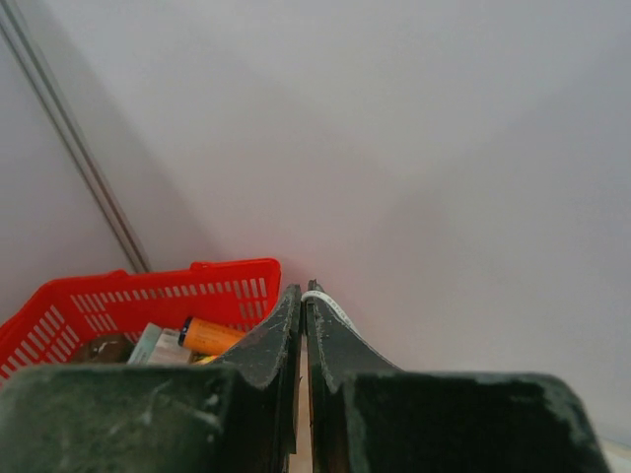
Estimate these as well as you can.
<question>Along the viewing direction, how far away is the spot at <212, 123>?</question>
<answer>22.7 in</answer>
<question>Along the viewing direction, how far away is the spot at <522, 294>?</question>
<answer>19.9 in</answer>
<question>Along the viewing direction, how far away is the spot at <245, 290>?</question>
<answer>27.0 in</answer>
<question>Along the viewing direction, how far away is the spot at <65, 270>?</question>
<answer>30.0 in</answer>
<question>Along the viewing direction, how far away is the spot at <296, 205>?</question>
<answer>23.5 in</answer>
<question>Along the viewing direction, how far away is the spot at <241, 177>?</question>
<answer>24.2 in</answer>
